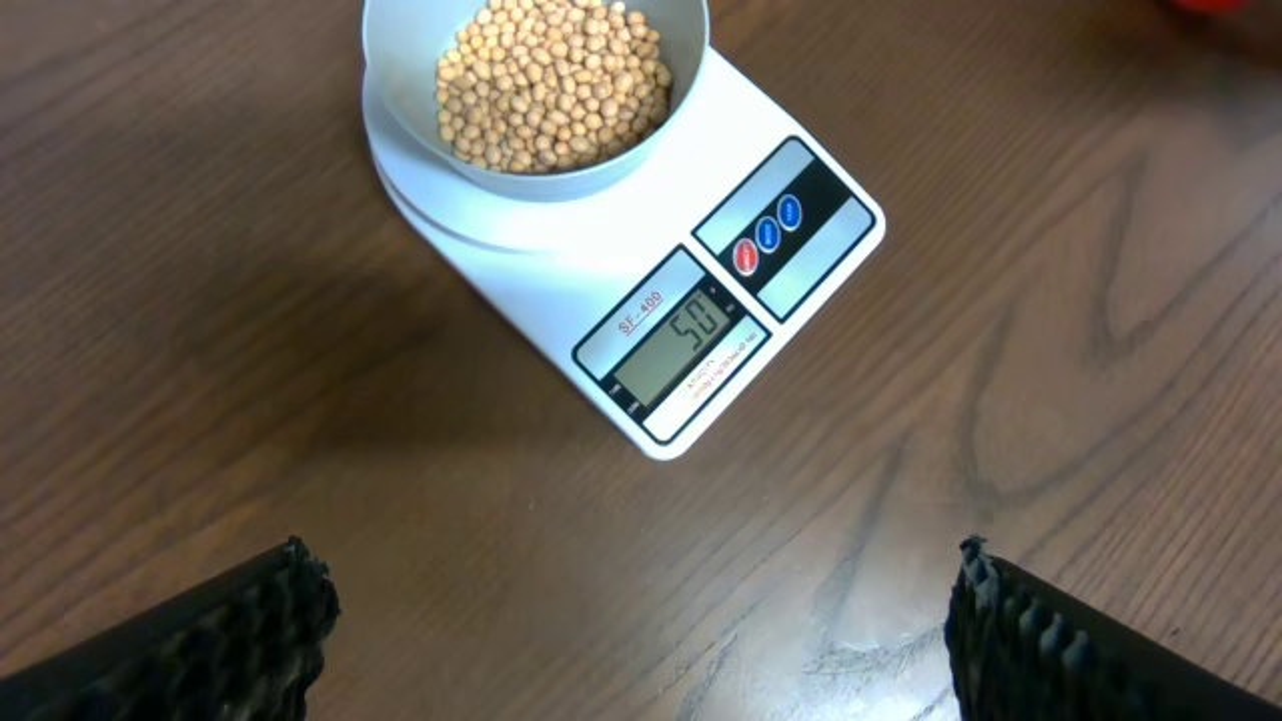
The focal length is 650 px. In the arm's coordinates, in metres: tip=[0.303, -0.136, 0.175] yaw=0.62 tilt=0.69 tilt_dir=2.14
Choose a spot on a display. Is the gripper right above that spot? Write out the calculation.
Display: pixel (690, 327)
Going straight down, the gripper lands at: (626, 540)
Error right in the picture ~ 0.025 m
Error up in the picture ~ 0.087 m
Picture right, in the arm's axes = (cos(yaw), sin(yaw)) = (cos(0.62), sin(0.62)) = (0.814, 0.581)
Picture up, in the arm's axes = (-sin(yaw), cos(yaw)) = (-0.581, 0.814)
Move = error right * picture right + error up * picture up = 0.025 * (0.814, 0.581) + 0.087 * (-0.581, 0.814) = (-0.030, 0.085) m
Target = tip + move = (0.303, -0.136) + (-0.030, 0.085) = (0.273, -0.051) m
Length of the move = sqrt((-0.030)**2 + 0.085**2) = 0.090 m
Lined up (within 0.02 m)? 0.090 >= 0.02, so no
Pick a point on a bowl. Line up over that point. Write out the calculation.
Bowl: pixel (535, 91)
Going straight down, the gripper lands at: (626, 540)
Error right in the picture ~ -0.038 m
Error up in the picture ~ 0.170 m
Picture right, in the arm's axes = (cos(yaw), sin(yaw)) = (cos(0.62), sin(0.62)) = (0.814, 0.581)
Picture up, in the arm's axes = (-sin(yaw), cos(yaw)) = (-0.581, 0.814)
Move = error right * picture right + error up * picture up = -0.038 * (0.814, 0.581) + 0.170 * (-0.581, 0.814) = (-0.130, 0.116) m
Target = tip + move = (0.303, -0.136) + (-0.130, 0.116) = (0.173, -0.020) m
Length of the move = sqrt((-0.130)**2 + 0.116**2) = 0.174 m
Already lined up (within 0.02 m)? 0.174 >= 0.02, so no
